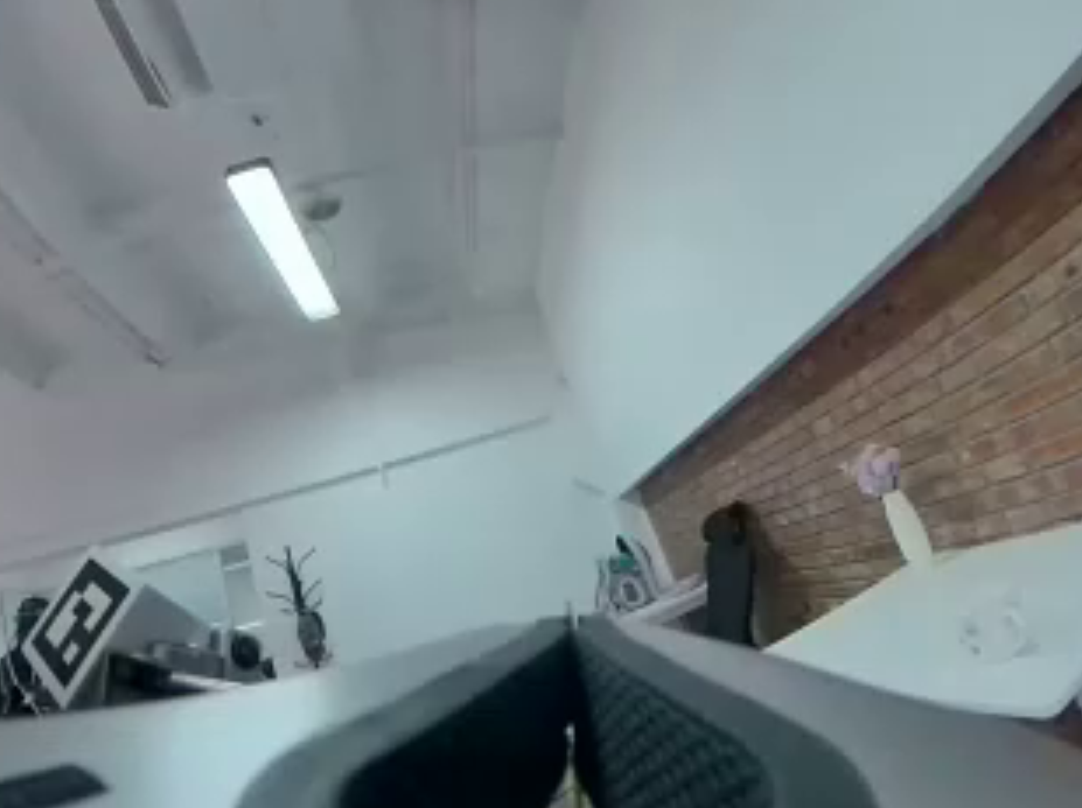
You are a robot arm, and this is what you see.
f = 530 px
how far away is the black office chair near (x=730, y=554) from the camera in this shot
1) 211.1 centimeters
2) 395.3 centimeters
1) 211.1 centimeters

